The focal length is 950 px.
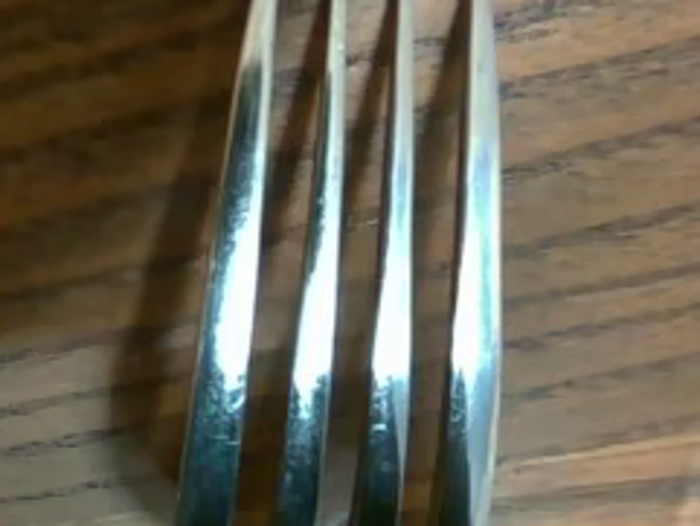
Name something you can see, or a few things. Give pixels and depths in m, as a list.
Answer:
- metal fork (381, 419): 0.078 m

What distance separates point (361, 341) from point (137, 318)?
0.062 ft

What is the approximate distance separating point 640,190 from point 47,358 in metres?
0.051

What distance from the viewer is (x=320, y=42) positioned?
6.8 centimetres

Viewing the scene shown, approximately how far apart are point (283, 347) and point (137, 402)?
0.046ft

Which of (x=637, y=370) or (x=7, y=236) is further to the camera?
(x=637, y=370)

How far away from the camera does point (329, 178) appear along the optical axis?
7.1 cm

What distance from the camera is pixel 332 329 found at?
76 millimetres

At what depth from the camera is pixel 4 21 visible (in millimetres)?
62

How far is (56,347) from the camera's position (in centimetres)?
7.6

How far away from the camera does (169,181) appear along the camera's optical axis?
71mm

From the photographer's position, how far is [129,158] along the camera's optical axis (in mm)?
69

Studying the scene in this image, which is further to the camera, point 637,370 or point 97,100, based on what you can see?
point 637,370

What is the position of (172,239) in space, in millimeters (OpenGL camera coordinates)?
(-14, 2, -74)

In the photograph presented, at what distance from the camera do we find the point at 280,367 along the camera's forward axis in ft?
0.262

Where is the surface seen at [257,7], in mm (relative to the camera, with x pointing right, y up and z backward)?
(-7, 17, -65)

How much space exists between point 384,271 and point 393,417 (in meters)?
0.012
